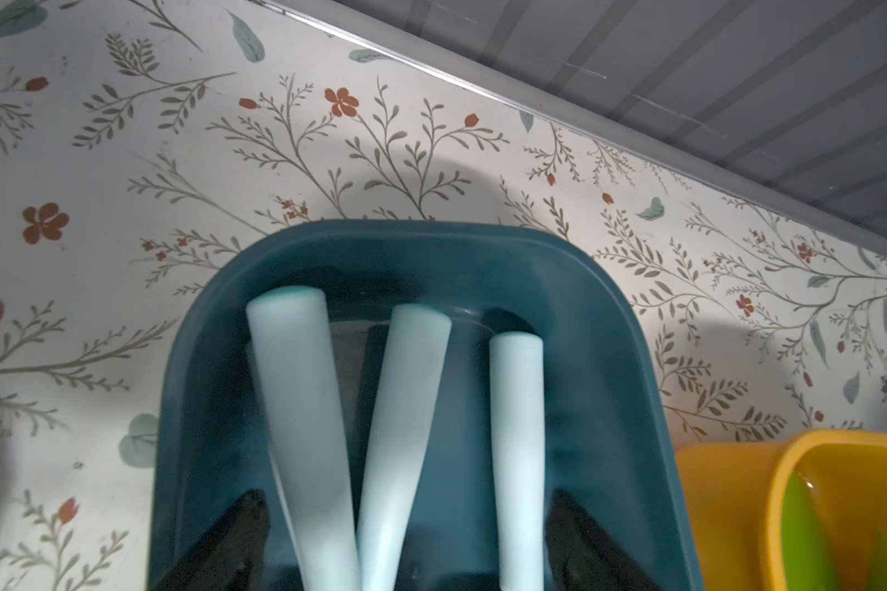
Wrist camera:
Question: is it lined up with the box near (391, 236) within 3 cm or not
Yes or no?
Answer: No.

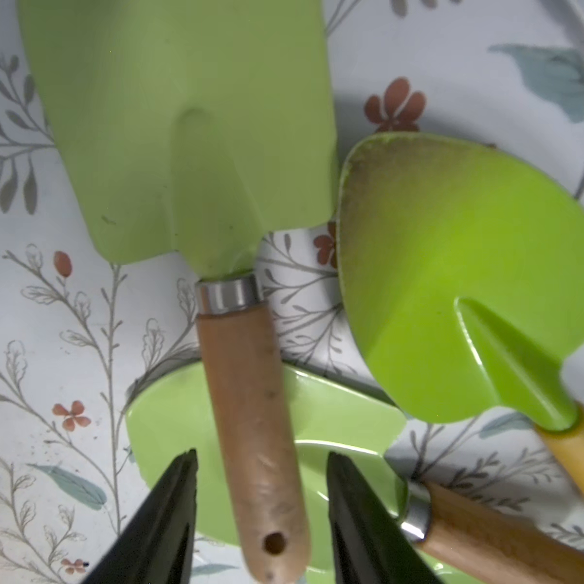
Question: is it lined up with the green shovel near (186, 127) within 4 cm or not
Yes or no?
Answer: No.

